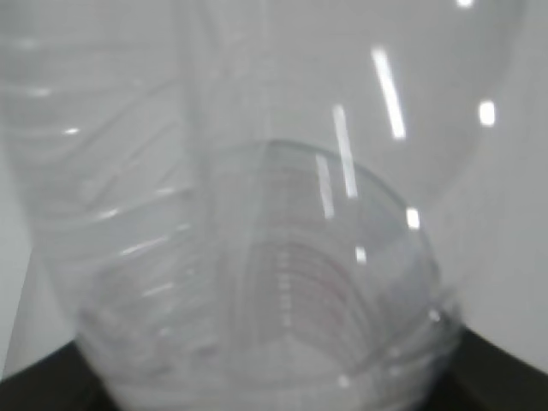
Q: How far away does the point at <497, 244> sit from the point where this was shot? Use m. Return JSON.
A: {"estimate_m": 0.320}
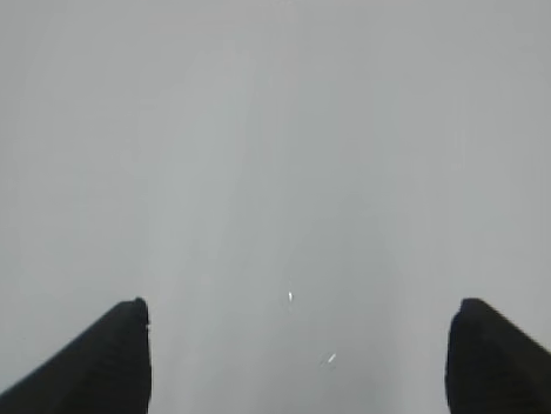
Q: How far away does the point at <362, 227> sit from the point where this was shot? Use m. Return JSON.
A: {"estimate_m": 0.354}
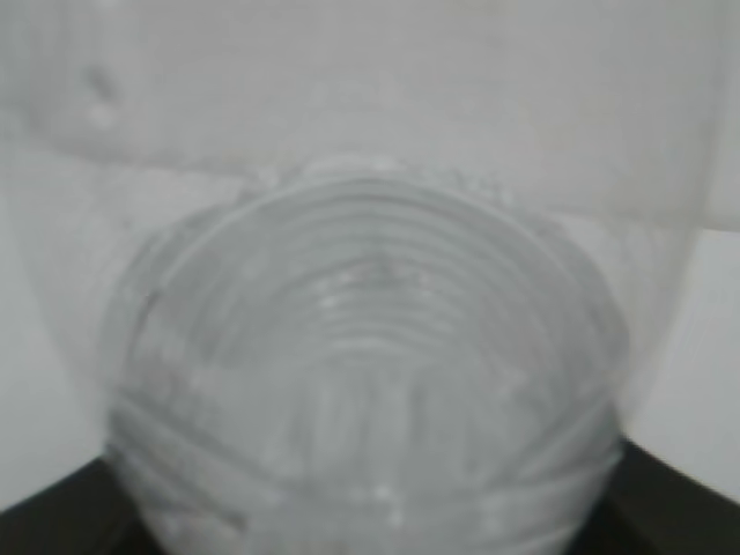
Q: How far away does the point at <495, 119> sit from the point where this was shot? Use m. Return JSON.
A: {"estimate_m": 0.381}
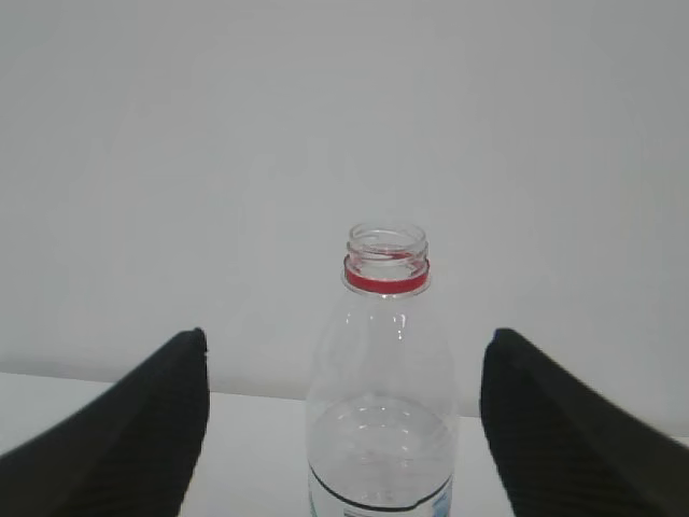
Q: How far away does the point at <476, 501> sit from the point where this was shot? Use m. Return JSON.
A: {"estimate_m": 0.354}
